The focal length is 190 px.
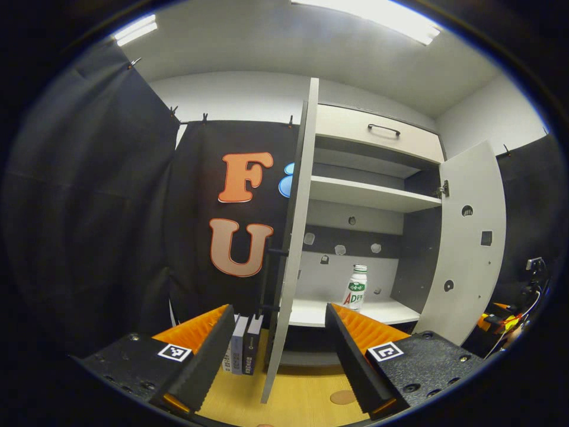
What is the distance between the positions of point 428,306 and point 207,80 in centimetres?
296.3

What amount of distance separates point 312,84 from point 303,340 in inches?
34.01

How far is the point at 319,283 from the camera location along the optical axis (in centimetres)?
71.8

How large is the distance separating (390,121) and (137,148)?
40.85 inches

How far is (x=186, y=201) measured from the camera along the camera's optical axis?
0.90m

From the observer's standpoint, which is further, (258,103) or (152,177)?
(258,103)

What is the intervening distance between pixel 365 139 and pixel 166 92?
2651 mm

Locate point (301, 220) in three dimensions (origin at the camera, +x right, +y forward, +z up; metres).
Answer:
(0.022, 0.233, -0.010)

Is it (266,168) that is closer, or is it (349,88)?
(266,168)

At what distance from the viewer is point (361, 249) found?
0.73 metres

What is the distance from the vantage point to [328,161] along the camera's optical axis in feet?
2.42

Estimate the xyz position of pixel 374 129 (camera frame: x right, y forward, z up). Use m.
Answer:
(0.305, 0.529, 0.322)

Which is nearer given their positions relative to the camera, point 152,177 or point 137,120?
point 137,120

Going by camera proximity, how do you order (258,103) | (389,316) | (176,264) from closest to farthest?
(389,316), (176,264), (258,103)

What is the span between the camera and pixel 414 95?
151.7 cm

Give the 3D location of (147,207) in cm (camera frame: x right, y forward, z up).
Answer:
(-63.5, 71.7, 3.2)

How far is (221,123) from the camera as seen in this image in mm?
1044

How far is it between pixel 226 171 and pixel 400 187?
2.858ft

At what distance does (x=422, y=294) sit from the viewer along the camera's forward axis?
480 millimetres

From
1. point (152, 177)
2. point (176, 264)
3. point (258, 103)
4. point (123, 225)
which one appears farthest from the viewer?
point (258, 103)

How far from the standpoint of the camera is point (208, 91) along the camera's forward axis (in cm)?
163.5

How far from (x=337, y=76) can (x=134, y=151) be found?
2.32m

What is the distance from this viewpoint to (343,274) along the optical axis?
2.362ft
